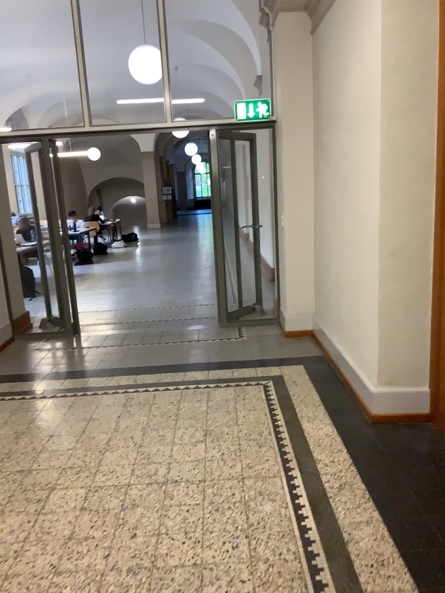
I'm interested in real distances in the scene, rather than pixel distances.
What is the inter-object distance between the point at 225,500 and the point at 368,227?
1.77 metres

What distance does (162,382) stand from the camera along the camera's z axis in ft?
13.1

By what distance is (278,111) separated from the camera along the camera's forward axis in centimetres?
473

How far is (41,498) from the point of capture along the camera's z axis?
8.32ft

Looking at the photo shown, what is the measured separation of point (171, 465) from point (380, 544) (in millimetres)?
1172

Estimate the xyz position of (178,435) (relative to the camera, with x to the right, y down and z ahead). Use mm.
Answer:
(-269, 910, 3092)

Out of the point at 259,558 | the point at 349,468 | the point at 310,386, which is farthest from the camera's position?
the point at 310,386

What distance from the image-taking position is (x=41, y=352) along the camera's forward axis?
4.86 metres

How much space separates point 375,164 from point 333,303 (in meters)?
1.69

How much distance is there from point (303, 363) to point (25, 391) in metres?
2.28

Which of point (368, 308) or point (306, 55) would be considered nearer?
point (368, 308)

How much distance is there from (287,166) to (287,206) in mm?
373

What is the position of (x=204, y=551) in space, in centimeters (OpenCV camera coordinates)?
(-7, 110, 209)

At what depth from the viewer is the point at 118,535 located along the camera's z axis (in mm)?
2223

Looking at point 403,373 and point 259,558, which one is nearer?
point 259,558

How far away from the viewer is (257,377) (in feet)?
13.1

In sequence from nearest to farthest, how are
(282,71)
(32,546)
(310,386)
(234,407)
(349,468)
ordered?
(32,546) < (349,468) < (234,407) < (310,386) < (282,71)

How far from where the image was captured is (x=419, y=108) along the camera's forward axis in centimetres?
276

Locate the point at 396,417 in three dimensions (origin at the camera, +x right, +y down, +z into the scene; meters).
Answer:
(1.10, 0.80, 3.10)

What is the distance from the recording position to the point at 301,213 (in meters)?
4.80

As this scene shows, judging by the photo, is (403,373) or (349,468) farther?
(403,373)

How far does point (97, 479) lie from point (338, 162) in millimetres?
2803

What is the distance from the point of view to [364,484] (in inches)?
97.4
